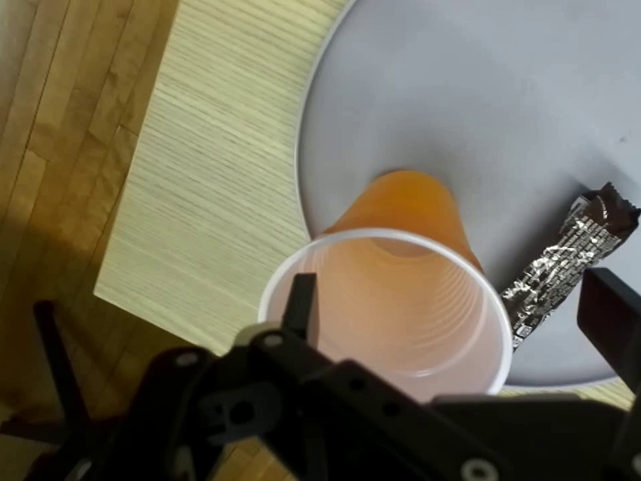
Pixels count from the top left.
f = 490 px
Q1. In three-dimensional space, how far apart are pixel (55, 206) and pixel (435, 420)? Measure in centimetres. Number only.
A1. 134.9

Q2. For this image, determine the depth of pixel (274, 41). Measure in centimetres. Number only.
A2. 25.7

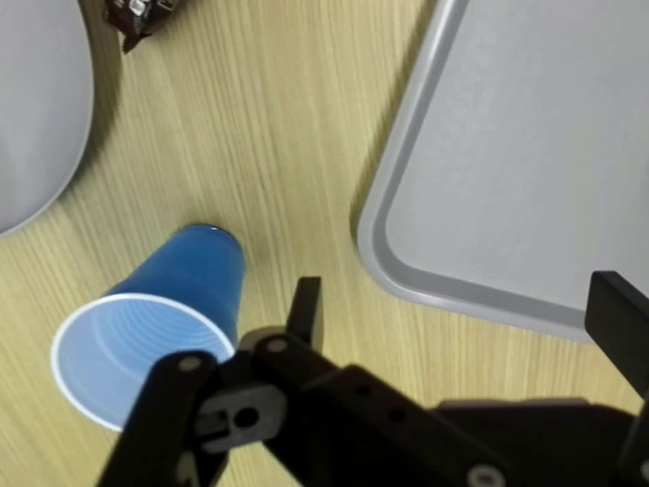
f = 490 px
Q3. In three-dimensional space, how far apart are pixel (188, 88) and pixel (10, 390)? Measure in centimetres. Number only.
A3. 29.6

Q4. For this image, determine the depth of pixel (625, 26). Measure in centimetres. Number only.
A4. 28.2

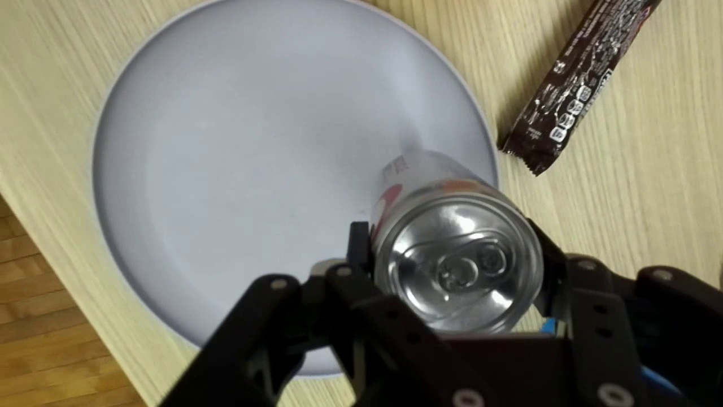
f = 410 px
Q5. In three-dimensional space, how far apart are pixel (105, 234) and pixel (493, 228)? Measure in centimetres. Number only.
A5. 25.6

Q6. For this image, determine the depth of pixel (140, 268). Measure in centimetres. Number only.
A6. 29.0

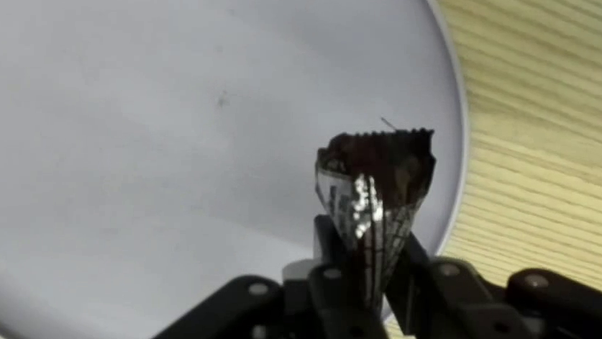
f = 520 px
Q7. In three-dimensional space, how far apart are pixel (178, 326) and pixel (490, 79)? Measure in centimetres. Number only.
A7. 17.1

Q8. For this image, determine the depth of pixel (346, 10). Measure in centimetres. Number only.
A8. 20.7

